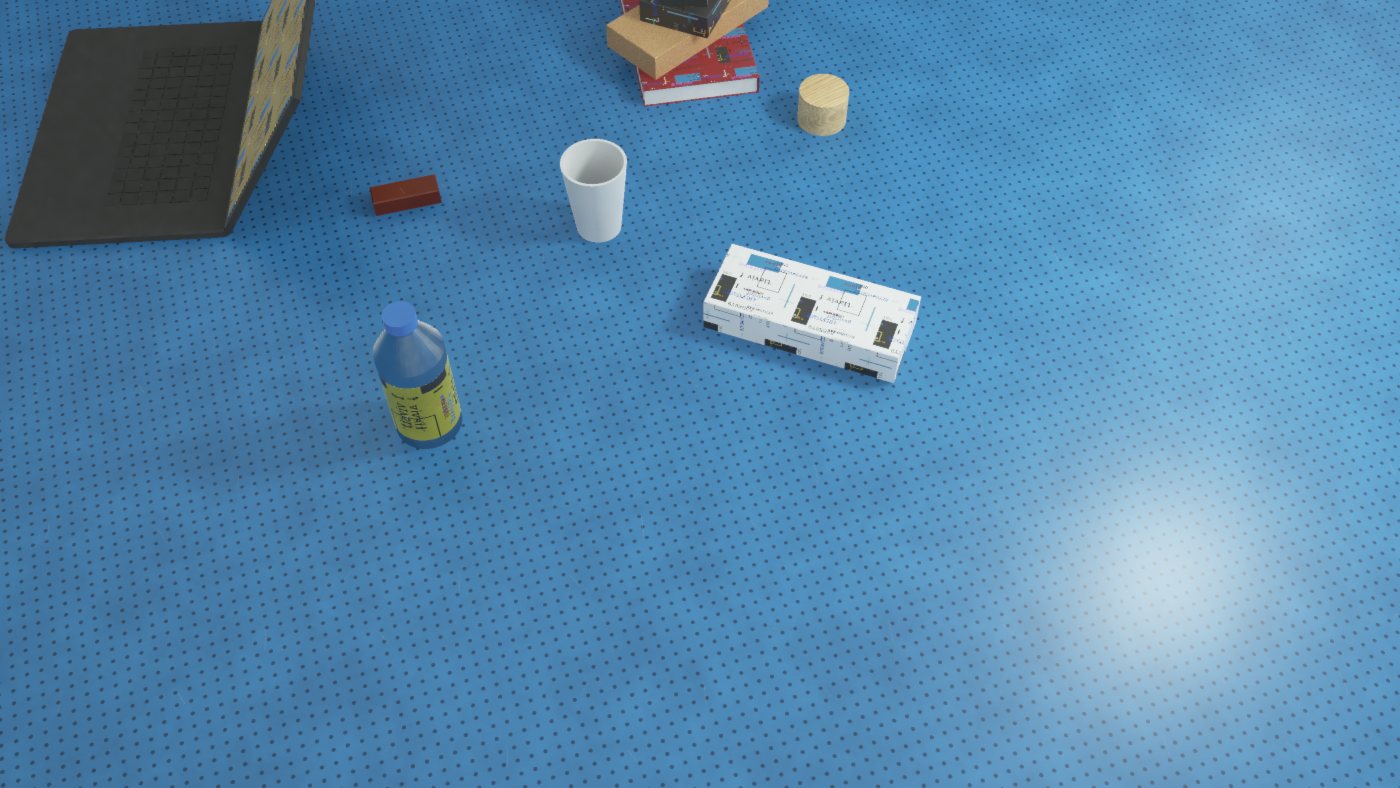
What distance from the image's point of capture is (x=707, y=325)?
1397 millimetres

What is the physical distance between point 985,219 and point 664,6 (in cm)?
44.9

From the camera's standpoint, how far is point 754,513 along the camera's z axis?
127.1cm

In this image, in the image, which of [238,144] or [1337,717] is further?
[238,144]

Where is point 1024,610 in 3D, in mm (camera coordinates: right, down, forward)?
(292, 195, 1211)

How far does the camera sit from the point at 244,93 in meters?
1.596

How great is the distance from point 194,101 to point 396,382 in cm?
58.6

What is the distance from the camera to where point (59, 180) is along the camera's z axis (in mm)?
1511

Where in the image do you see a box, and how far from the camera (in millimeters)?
(811, 312), 1359 millimeters

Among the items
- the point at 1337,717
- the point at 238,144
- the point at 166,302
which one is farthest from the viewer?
the point at 238,144

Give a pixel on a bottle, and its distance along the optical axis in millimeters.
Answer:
(416, 378), 1223 millimeters

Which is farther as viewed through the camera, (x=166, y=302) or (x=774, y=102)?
(x=774, y=102)

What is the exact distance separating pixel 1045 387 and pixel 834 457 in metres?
0.233

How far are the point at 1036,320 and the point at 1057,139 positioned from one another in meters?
0.278

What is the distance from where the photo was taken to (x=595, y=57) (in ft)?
5.417

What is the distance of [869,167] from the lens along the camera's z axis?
5.052 ft

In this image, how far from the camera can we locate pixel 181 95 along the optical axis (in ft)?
5.223

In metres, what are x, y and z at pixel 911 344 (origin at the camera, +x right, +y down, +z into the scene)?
(0.218, -0.051, 1.389)

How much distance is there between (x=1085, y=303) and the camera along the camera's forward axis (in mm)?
1422
